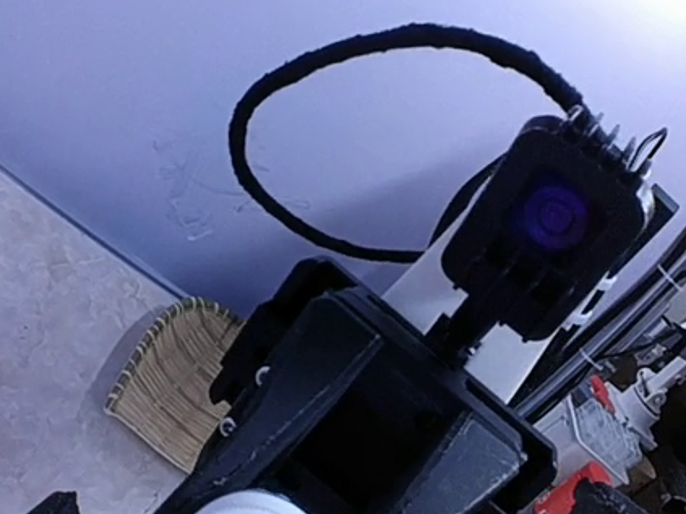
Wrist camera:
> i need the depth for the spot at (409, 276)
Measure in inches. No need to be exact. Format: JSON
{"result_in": 7}
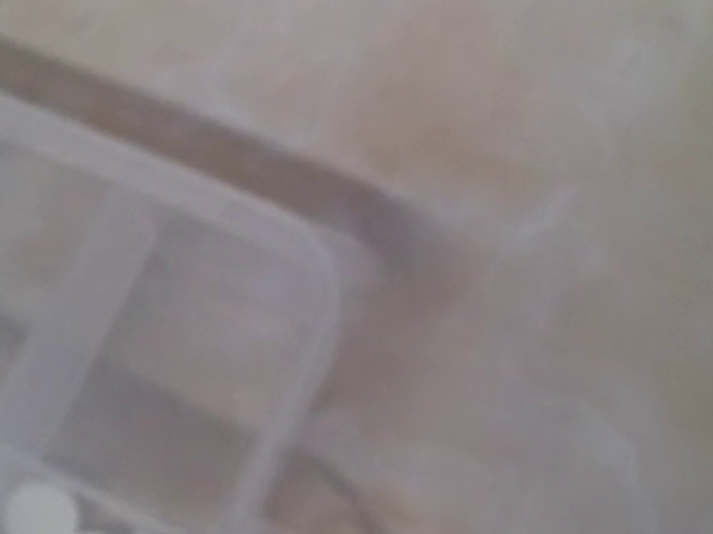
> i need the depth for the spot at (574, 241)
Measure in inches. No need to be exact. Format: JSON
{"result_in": 5}
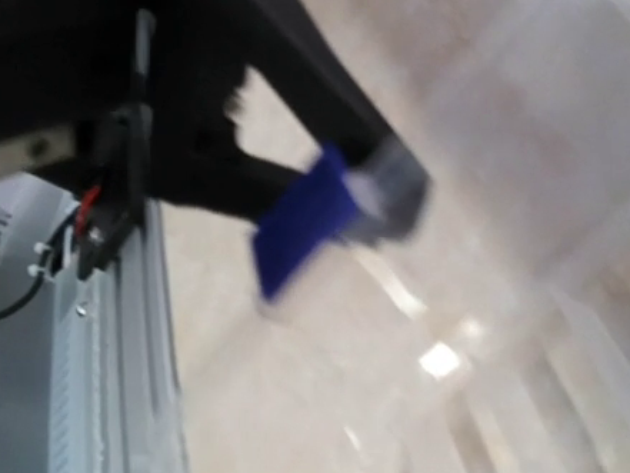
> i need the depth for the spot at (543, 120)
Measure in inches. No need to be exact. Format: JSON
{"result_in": 8}
